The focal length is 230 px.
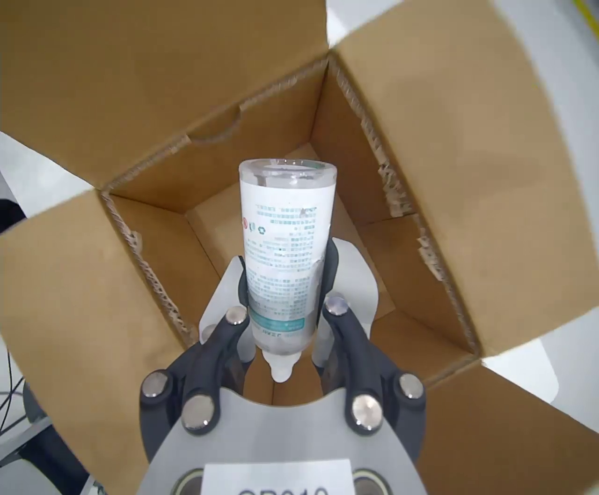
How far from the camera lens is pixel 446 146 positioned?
179 millimetres

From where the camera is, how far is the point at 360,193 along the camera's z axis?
26.6 cm

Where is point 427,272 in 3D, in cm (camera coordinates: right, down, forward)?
(12.7, 2.8, 21.6)

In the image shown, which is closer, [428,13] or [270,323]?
[270,323]

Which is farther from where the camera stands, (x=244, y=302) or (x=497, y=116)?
(x=497, y=116)

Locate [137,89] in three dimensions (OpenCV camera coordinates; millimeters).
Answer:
(-99, -97, 134)

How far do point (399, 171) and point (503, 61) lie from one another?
0.390 feet

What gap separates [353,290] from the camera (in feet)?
0.309

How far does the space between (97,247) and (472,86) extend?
0.336 metres

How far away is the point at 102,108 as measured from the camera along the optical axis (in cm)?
13.3

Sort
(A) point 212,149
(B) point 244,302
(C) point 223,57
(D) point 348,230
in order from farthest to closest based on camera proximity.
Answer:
(D) point 348,230 > (A) point 212,149 > (C) point 223,57 > (B) point 244,302

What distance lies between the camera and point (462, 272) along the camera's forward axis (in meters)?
0.193

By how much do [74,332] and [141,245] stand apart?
0.086 meters

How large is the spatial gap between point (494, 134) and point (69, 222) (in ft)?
1.184

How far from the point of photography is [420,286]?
0.806 feet

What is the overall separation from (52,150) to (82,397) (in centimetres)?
19.0

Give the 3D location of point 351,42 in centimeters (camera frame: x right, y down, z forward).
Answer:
(4.7, -16.8, 17.8)

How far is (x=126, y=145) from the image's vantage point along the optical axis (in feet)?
0.554

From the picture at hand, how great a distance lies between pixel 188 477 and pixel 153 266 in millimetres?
195

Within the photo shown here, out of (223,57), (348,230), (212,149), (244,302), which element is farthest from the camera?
(348,230)

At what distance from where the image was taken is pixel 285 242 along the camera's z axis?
92 millimetres

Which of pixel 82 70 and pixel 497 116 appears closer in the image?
pixel 82 70

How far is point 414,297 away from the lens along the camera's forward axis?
273mm
